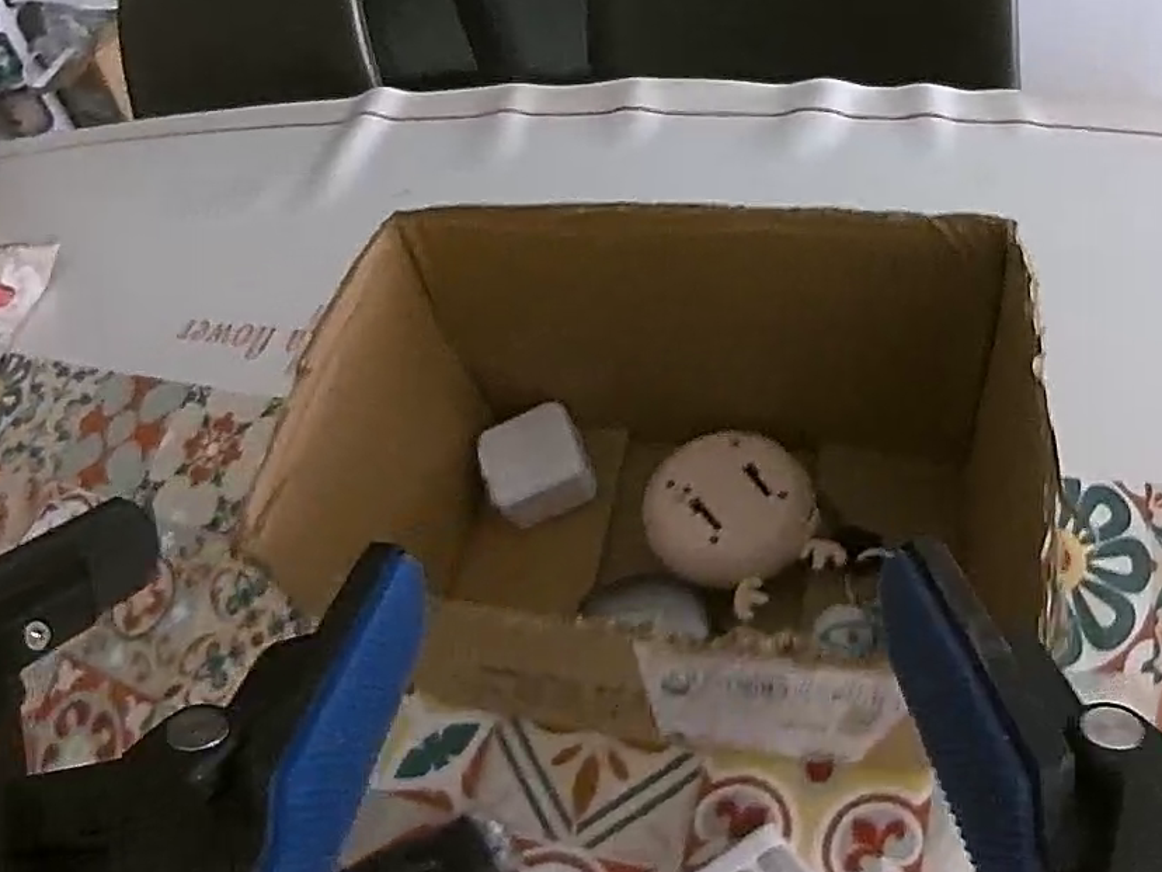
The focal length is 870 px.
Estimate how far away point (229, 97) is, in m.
0.771
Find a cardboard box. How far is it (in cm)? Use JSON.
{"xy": [876, 340], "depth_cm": 31.8}
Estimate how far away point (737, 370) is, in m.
0.351
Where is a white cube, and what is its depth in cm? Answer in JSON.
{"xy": [533, 461], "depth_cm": 37.7}
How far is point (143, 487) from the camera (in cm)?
46.0
